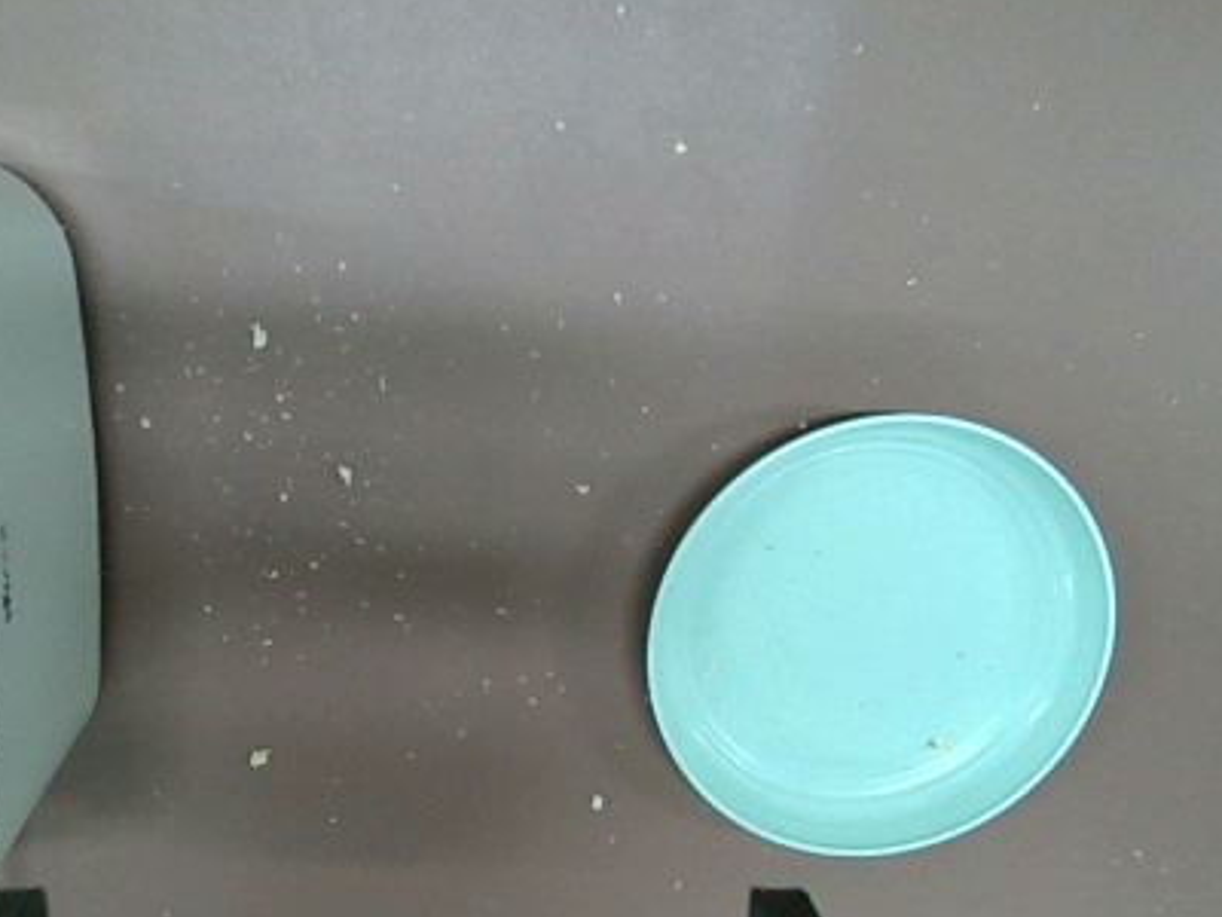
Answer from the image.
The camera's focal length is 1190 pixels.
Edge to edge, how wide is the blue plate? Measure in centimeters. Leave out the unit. 20.1
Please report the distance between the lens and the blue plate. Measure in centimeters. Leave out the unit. 50.9
